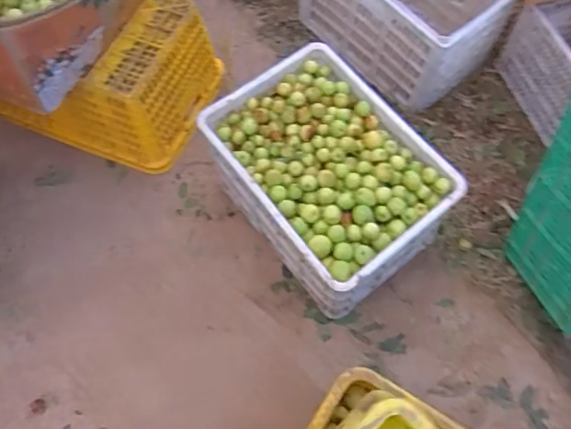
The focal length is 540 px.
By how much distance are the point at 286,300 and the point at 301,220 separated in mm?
293

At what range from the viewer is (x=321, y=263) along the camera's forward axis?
0.989 meters

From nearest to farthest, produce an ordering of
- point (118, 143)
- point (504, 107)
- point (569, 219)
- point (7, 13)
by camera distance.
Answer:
point (7, 13), point (569, 219), point (118, 143), point (504, 107)

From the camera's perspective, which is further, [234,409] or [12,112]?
[12,112]

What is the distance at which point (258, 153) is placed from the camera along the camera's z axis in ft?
3.701

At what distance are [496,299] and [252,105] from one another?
2.373ft

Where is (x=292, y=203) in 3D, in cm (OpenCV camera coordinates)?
(1.6, -2.2, 106.8)

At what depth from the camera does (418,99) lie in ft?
4.819

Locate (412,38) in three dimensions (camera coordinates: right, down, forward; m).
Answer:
(0.322, -0.447, 1.323)

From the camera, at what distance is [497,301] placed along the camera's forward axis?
4.122 ft

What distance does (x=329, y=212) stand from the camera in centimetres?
104.0

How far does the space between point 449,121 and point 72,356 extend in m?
1.096

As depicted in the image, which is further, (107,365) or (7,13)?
(107,365)

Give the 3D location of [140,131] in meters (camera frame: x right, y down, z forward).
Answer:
(-0.337, -0.196, 1.283)

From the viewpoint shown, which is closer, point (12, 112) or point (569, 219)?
point (569, 219)

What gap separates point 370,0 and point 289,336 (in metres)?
0.872

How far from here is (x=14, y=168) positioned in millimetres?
1474

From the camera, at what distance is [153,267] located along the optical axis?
1.314 metres

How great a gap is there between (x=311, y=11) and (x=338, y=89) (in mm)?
501

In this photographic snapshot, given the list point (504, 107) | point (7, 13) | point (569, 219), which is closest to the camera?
point (7, 13)

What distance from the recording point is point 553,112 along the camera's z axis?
4.784ft

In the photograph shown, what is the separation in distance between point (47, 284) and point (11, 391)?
0.228 m

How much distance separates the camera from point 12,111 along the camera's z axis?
1435 millimetres
